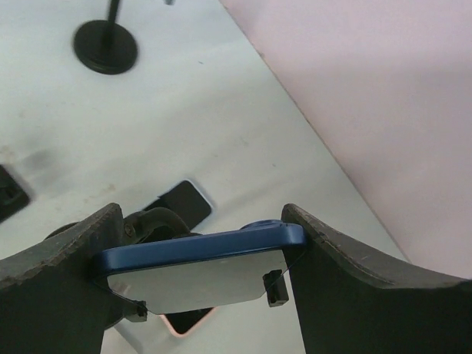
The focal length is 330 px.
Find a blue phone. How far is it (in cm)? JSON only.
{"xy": [187, 273], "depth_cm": 11.4}
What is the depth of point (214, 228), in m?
0.519
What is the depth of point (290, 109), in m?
0.699
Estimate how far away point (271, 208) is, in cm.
57.6
